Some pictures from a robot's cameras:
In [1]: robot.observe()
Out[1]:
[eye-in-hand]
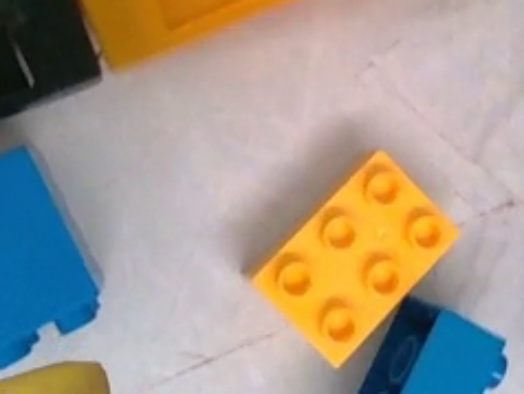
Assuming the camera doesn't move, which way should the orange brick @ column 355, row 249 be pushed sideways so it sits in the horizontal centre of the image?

Left.

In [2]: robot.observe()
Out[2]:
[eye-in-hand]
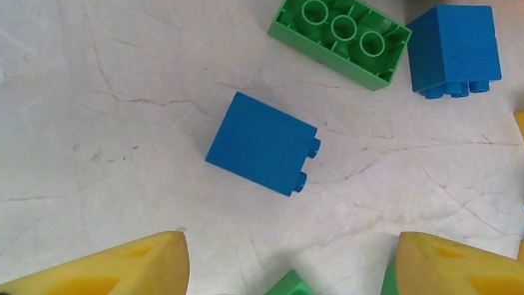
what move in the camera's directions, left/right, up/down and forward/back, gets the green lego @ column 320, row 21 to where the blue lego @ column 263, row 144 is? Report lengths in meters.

0.026 meters left / 0.057 meters down / 0.029 meters back.

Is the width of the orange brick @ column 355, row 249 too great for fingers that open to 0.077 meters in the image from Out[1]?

No.

